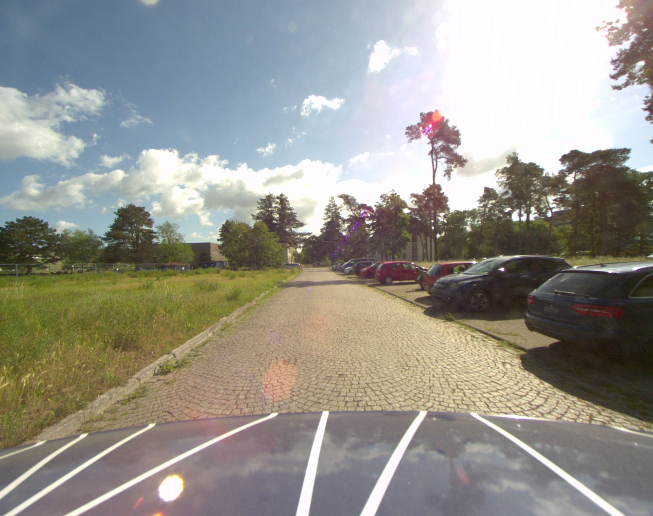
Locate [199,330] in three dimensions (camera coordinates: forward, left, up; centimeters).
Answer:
(682, 301, -173)

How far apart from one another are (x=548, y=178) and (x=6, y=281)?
246 feet

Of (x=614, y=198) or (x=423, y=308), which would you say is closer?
(x=423, y=308)

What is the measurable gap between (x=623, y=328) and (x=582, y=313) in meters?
0.56

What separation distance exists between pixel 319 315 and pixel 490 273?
5.55 m

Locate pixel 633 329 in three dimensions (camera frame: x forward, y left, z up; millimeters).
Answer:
(3626, -3890, -901)

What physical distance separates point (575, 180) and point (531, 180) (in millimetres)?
7987

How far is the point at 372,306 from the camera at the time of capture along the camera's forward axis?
10155mm

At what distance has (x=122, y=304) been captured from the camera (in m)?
8.17

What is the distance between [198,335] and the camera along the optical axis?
6554 mm

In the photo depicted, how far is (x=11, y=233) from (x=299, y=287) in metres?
99.0

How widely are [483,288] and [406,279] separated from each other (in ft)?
34.4

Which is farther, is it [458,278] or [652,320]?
[458,278]

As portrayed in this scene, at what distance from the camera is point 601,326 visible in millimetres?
3779

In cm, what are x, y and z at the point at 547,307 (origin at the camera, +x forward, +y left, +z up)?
(454, -350, -79)

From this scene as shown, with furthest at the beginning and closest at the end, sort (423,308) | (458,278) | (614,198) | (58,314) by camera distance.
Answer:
(614,198), (423,308), (458,278), (58,314)

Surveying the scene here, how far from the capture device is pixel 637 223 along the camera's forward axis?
4400 cm

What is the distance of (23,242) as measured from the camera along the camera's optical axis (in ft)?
246

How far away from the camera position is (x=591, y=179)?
47.5 metres

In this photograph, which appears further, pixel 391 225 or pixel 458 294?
pixel 391 225

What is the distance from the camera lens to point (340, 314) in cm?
874

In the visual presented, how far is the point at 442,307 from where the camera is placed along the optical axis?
982 cm

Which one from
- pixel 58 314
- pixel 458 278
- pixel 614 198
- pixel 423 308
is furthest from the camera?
pixel 614 198
